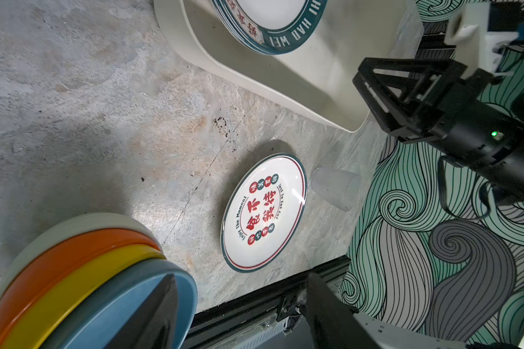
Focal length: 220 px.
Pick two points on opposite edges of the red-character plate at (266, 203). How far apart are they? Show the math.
Actual size ~ 19.5 cm
Edge pixels: (236, 270), (290, 155)
Size in pixels = sqrt((290 - 236)**2 + (270 - 155)**2) = 127 px
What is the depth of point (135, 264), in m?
0.151
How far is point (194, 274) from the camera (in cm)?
33.0
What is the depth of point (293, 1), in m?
0.274
